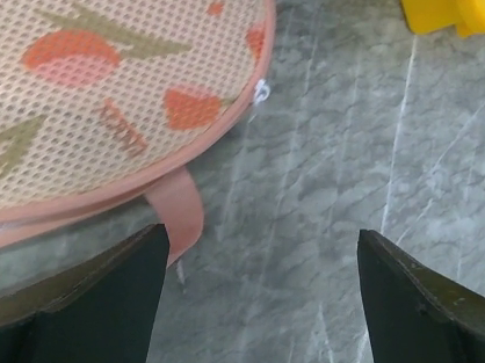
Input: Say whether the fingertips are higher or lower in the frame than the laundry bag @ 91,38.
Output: lower
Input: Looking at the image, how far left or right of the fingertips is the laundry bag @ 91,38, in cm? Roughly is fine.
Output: left 6 cm
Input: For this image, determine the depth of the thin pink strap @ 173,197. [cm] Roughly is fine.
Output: around 20 cm
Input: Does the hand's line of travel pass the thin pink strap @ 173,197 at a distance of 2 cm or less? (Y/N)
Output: N
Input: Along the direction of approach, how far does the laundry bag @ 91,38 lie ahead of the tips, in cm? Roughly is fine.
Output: around 6 cm
